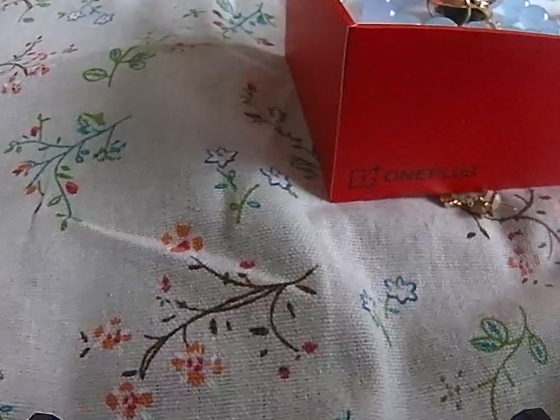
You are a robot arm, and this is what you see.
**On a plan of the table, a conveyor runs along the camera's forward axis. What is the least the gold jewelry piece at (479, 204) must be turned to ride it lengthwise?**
89°

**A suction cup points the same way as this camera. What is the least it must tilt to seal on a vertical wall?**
49°

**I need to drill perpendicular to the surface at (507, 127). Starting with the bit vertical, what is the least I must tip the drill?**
86°

